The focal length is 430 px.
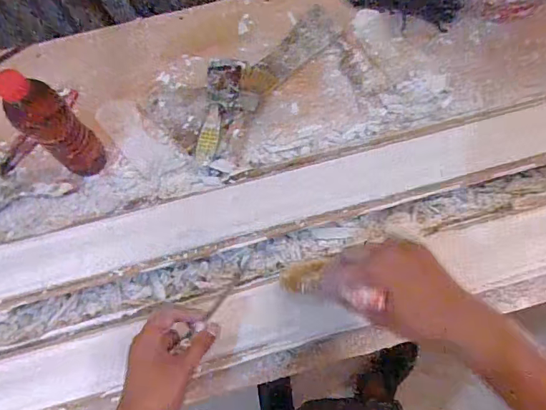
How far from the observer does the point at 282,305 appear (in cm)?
56.1

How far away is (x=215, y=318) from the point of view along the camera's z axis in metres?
0.539

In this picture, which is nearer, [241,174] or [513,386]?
[513,386]

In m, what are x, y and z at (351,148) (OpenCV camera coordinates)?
(0.111, -0.079, 0.613)

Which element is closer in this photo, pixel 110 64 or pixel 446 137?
pixel 446 137

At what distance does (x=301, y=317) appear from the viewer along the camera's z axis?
55.8 cm

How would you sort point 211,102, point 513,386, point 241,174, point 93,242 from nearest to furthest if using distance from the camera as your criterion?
1. point 513,386
2. point 93,242
3. point 241,174
4. point 211,102

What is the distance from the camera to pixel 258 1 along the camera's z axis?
731mm

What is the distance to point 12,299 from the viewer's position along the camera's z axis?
1.817 ft

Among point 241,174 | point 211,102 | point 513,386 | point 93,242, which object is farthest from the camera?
point 211,102

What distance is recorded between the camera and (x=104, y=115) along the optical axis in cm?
67.7

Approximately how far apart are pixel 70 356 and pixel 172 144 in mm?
326

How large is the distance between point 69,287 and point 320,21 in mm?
566

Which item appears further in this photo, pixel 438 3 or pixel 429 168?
pixel 438 3

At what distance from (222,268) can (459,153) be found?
0.362 meters

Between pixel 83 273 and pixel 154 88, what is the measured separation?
1.022ft

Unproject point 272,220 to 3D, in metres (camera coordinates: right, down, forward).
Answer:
(-0.001, 0.021, 0.598)

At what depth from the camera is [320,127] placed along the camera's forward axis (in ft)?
2.218

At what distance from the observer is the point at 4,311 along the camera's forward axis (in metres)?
0.557

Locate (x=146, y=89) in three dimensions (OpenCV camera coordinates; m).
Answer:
(-0.204, -0.186, 0.688)

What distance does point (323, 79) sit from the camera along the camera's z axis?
69.3cm

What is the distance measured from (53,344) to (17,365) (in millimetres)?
56

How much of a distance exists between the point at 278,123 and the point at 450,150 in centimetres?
25.2
